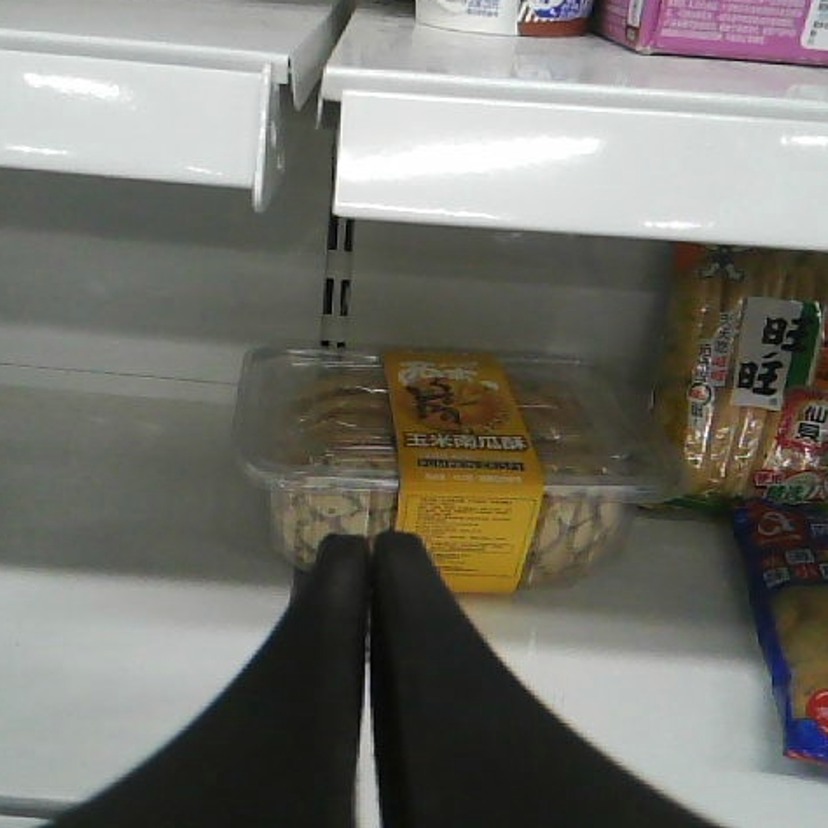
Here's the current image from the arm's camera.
> The yellow label at <448, 470>: nearer than 600 millimeters to the end effector's fingertips? True or false?
True.
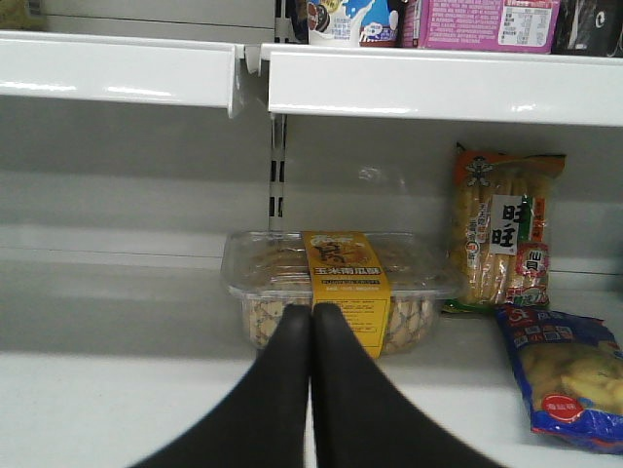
> The blue bag at <565, 375>: nearer than 190 millimeters to the end effector's fingertips? True or false?
False.
